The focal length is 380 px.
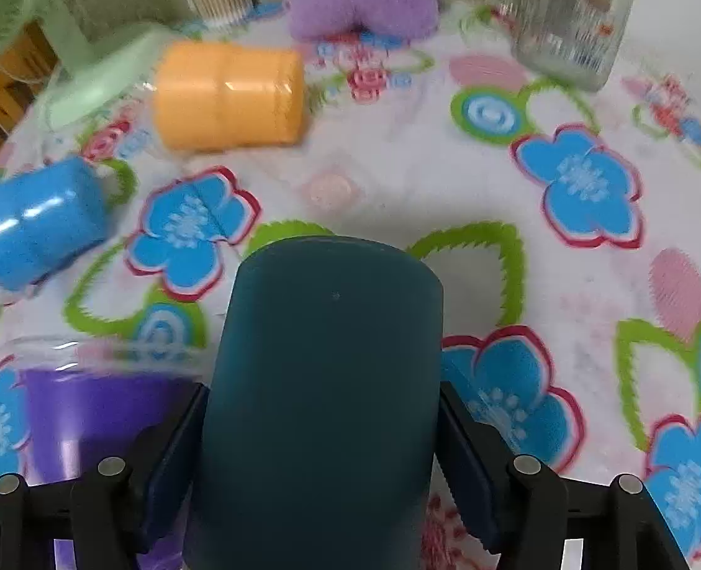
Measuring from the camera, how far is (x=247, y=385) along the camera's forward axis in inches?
3.39

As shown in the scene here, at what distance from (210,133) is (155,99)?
3.5 centimetres

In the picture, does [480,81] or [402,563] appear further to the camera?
[480,81]

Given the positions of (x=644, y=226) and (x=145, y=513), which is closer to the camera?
(x=145, y=513)

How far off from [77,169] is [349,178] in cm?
14.7

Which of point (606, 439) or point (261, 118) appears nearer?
point (606, 439)

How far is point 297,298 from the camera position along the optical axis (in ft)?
0.30

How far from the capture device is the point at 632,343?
13.9 cm

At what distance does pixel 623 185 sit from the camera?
0.18 metres

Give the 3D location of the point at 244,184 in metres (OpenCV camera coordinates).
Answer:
(-0.057, -0.055, 0.197)

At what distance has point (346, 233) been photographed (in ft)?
0.58

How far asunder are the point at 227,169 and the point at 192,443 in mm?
160

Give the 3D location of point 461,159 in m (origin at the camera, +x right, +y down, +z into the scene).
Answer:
(0.060, -0.067, 0.191)

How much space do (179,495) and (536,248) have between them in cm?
17.0

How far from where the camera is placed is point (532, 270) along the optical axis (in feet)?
0.52

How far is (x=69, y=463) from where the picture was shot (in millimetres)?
75

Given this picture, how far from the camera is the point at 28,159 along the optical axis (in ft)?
0.83
